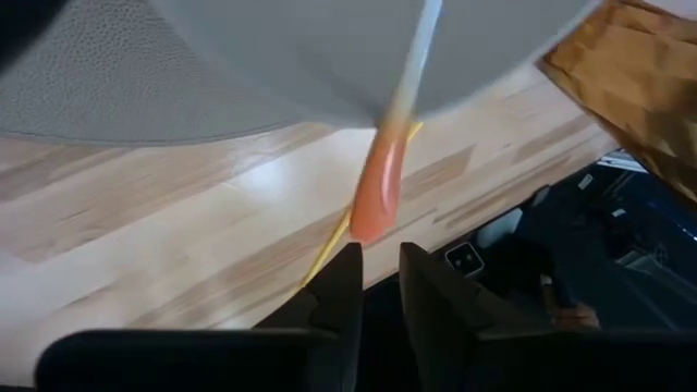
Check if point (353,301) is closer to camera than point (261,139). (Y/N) Y
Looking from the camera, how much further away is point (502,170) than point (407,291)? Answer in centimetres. 32.7cm
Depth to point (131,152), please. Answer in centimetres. 17.8cm
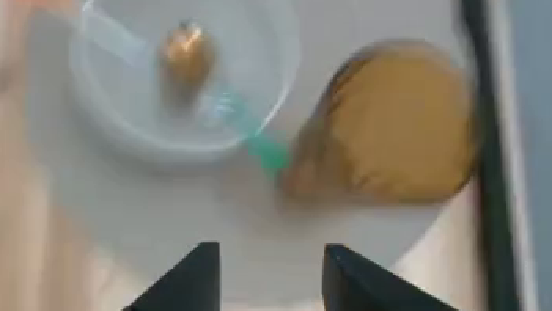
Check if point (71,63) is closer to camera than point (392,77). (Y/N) N
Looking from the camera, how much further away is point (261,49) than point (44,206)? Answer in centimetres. 6.7cm
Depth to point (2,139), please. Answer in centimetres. 36.6cm
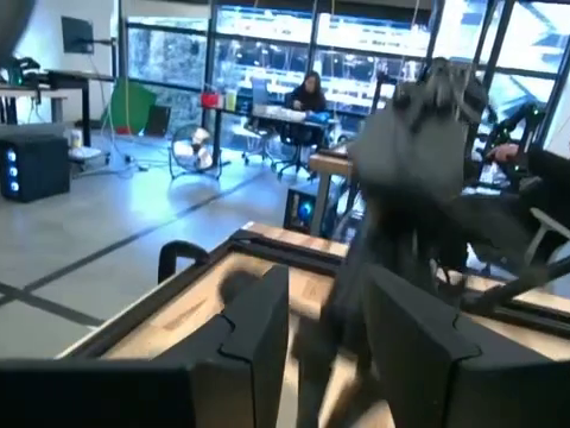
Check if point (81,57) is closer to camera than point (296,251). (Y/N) N
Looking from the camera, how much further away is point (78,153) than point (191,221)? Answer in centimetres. 69.0cm
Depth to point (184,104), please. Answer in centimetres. 480.9cm
